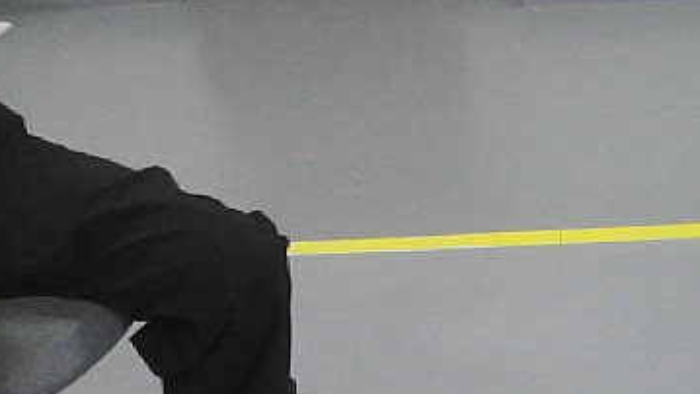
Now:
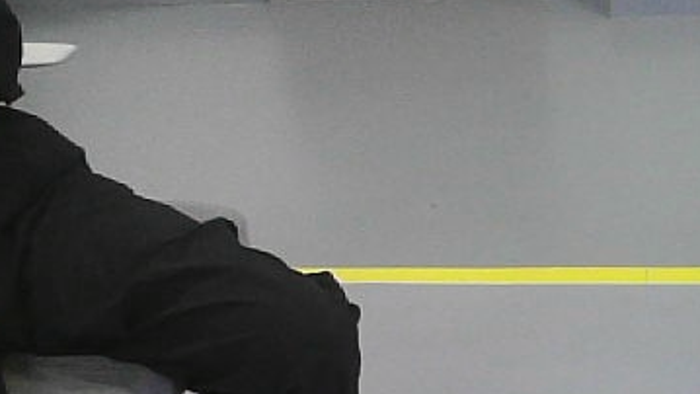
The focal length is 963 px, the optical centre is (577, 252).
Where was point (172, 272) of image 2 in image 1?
[116, 210]
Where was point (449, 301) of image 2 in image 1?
[376, 267]
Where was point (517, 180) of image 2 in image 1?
[438, 157]
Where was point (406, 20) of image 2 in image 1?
[325, 14]
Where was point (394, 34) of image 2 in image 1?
[314, 27]
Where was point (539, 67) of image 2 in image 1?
[456, 54]
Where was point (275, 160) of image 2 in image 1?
[202, 148]
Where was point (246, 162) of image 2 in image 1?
[173, 151]
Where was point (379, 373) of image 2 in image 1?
[311, 333]
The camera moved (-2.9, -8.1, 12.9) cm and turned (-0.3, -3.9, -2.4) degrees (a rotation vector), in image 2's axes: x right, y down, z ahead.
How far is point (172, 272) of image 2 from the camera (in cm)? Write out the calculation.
In image 1: (116, 210)
Lens distortion: small
Without the rotation = (116, 210) rotated by (0.3, 3.9, 2.4) degrees = (196, 189)
Parallax in y = 189 - 272 = -83 px
Pixels from centre = 189 - 252 = -63 px
Depth = (focal length * move down - pixels from centre * move ahead) / parallax = (963 * (-8.1) - (-63) * 12.9) / (-83) = (-7800.3 - (-812.7)) / (-83) = -6987.6 / (-83) = 84.2 cm
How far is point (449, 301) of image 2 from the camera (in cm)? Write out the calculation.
In image 1: (376, 267)
Lens distortion: small
Without the rotation = (376, 267) rotated by (0.3, 3.9, 2.4) degrees = (443, 255)
Parallax in y = 255 - 301 = -46 px
Pixels from centre = 255 - 252 = 3 px
Depth = (focal length * move down - pixels from centre * move ahead) / parallax = (963 * (-8.1) - 3 * 12.9) / (-46) = (-7800.3 - 38.7) / (-46) = -7839 / (-46) = 170.4 cm
